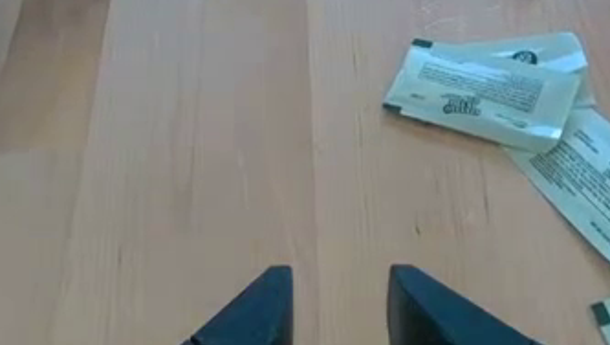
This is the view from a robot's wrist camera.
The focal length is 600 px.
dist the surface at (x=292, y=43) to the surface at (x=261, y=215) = 8.0 cm
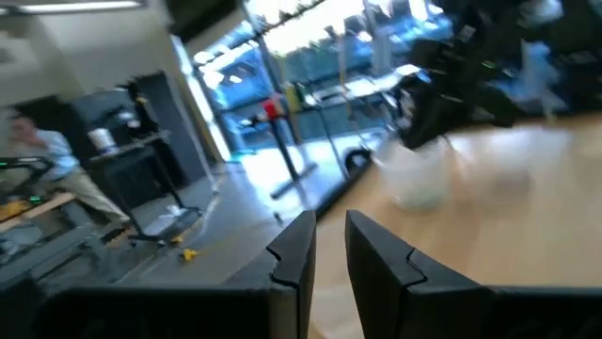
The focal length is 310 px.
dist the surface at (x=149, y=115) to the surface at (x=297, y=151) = 172.3 cm
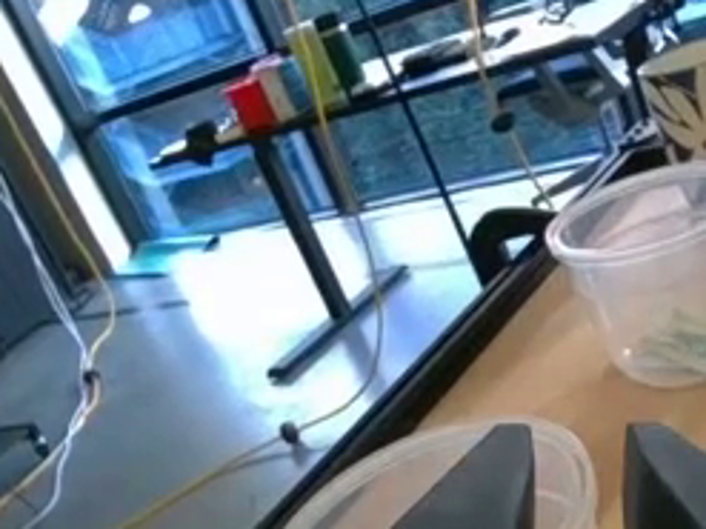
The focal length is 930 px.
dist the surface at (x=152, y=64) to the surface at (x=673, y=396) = 454.8 cm
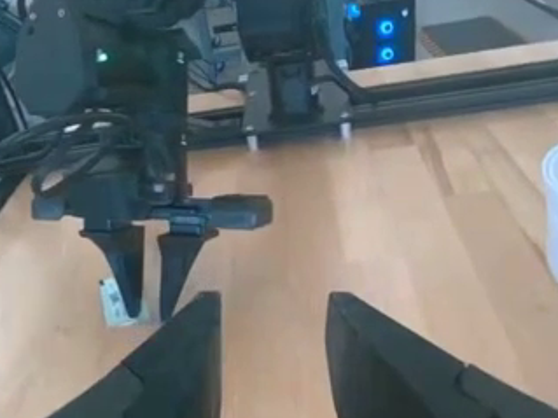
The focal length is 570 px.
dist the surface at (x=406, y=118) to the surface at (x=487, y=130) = 8.8 cm
